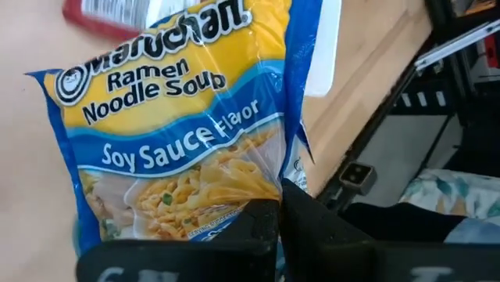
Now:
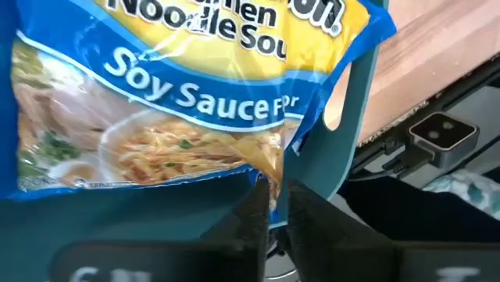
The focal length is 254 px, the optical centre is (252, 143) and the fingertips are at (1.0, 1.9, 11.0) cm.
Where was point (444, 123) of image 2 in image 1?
[356, 168]
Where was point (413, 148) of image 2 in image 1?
[346, 188]
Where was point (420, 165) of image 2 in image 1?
[352, 198]
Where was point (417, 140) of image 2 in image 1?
[345, 183]
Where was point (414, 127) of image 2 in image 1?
[342, 175]
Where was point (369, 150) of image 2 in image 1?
[321, 198]
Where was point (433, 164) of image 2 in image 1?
[360, 194]
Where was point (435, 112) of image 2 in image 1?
[350, 162]
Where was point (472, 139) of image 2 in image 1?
[372, 176]
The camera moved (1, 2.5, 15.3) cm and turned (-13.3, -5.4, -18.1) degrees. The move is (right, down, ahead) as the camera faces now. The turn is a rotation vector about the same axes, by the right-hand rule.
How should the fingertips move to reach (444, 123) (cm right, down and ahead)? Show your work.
In image 1: (356, 168)
Lens distortion: small
Corrected for the turn = (356, 168) rotated by (13.3, 5.4, 18.1) degrees = (379, 146)
Shift in x = 379 - 444 = -65 px
Pixels from centre = 379 - 252 = 127 px
Depth = (focal length * move right - pixels from centre * move ahead) / shift = (254 * 1 - 127 * 15.3) / (-65) = (254 - 1943.1) / (-65) = -1689.1 / (-65) = 26.0 cm
Right of the camera ≈ 20.0 cm
Down from the camera ≈ -2.1 cm
From the fingertips = (right, down, depth) - fingertips = (20.0, -2.1, 26.0) - (1.0, 1.9, 11.0) = (19.0, -4.0, 15.0) cm
Would the fingertips close on that exact spot? no
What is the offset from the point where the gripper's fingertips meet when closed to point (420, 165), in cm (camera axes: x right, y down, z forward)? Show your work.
In image 1: (352, 198)
Lens distortion: small
Corrected for the turn = (352, 198) rotated by (13.3, 5.4, 18.1) degrees = (363, 172)
Shift in x = 363 - 420 = -57 px
Pixels from centre = 363 - 252 = 111 px
Depth = (focal length * move right - pixels from centre * move ahead) / shift = (254 * 1 - 111 * 15.3) / (-57) = (254 - 1698.3) / (-57) = -1444.3 / (-57) = 25.3 cm
Right of the camera ≈ 17.0 cm
Down from the camera ≈ 2.2 cm
From the fingertips = (right, down, depth) - fingertips = (17.0, 2.2, 25.3) - (1.0, 1.9, 11.0) = (16.0, 0.3, 14.3) cm
Would the fingertips close on that exact spot? no
